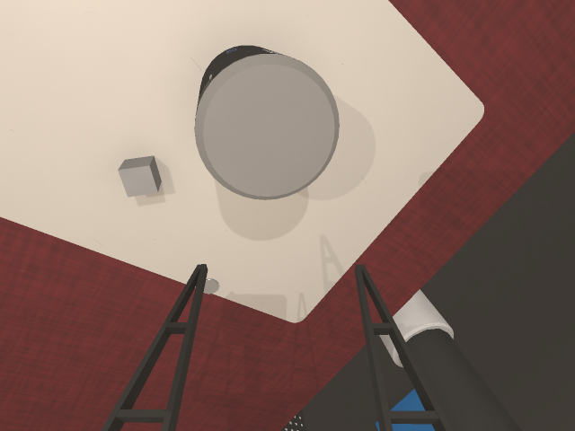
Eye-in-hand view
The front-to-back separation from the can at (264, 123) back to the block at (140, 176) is 87 mm.
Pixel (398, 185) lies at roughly 325 mm from the camera.
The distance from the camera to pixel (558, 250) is 1666 mm.
